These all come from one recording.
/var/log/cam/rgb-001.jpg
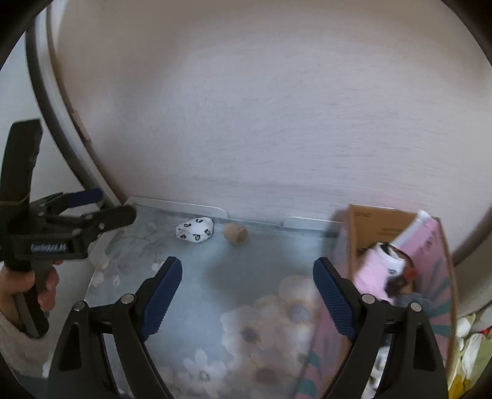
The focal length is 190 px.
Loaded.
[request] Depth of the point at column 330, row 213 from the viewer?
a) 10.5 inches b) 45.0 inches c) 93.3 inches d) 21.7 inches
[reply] a) 10.5 inches
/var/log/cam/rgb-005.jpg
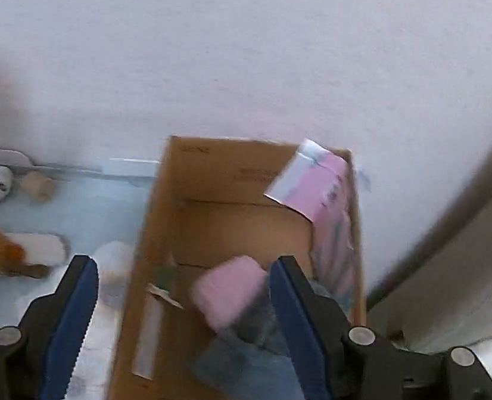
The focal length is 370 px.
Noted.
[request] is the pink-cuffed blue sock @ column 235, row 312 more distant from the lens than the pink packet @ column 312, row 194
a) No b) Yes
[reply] a) No
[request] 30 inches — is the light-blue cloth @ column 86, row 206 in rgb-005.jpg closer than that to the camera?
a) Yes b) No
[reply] a) Yes
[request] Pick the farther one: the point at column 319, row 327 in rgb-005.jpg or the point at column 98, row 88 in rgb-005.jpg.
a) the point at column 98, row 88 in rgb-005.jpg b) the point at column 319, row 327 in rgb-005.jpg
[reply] a) the point at column 98, row 88 in rgb-005.jpg
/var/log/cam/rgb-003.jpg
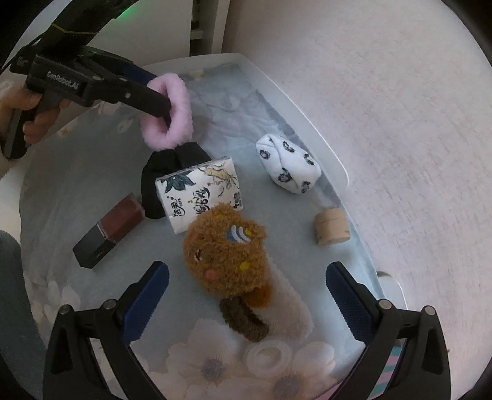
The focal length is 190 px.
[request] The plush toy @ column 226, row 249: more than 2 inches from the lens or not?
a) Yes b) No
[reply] a) Yes
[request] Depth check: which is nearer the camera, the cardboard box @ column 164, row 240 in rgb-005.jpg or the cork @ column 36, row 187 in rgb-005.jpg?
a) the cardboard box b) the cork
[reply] a) the cardboard box
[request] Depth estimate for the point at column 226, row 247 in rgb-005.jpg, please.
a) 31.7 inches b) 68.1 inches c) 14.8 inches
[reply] c) 14.8 inches
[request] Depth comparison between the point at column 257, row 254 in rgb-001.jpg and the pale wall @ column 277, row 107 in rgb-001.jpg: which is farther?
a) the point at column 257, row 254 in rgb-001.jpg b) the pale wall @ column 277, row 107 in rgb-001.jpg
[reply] a) the point at column 257, row 254 in rgb-001.jpg
